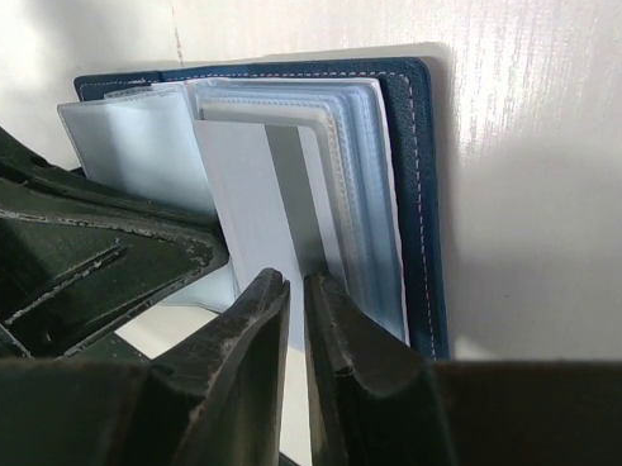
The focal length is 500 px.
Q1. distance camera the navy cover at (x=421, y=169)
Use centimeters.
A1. 12.1

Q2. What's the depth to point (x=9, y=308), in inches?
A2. 6.5

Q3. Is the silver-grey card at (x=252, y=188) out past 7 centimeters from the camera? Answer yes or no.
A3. yes

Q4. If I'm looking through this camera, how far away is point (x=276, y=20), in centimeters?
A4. 13.4

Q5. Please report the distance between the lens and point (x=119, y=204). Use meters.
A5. 0.172

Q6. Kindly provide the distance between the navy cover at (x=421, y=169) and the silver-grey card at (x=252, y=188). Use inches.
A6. 2.1

